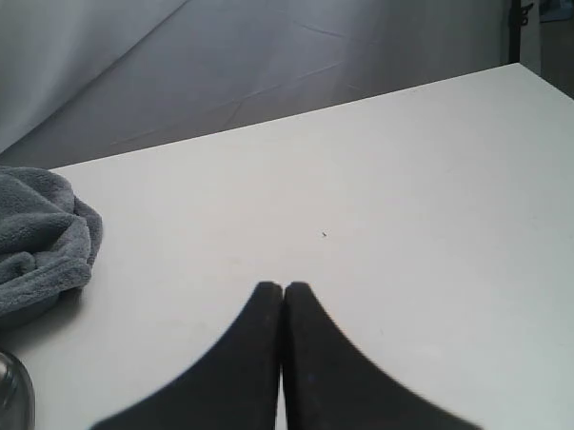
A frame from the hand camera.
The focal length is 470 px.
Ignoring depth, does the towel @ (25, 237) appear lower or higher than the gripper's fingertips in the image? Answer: In the image, the towel @ (25, 237) appears higher than the gripper's fingertips.
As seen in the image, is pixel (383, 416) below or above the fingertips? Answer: Pixel (383, 416) appears below the fingertips in the image.
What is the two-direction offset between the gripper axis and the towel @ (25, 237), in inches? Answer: Shift 9.5 in to the left and 4.4 in down.
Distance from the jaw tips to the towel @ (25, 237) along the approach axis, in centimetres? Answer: Approximately 32.3 cm.
